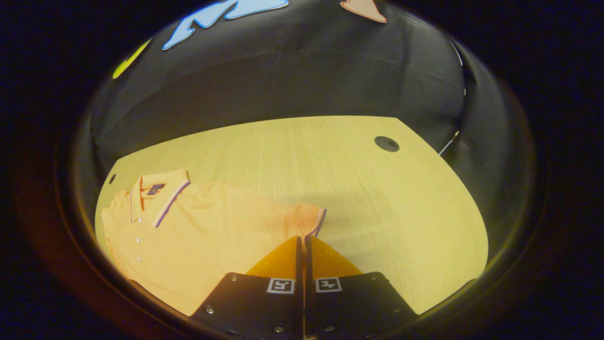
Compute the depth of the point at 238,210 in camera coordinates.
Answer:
16.1 centimetres.
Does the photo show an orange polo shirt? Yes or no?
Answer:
Yes.
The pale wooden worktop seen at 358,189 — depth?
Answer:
17.7 centimetres.
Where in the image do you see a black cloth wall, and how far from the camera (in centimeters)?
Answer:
283,85, 27.7 centimetres
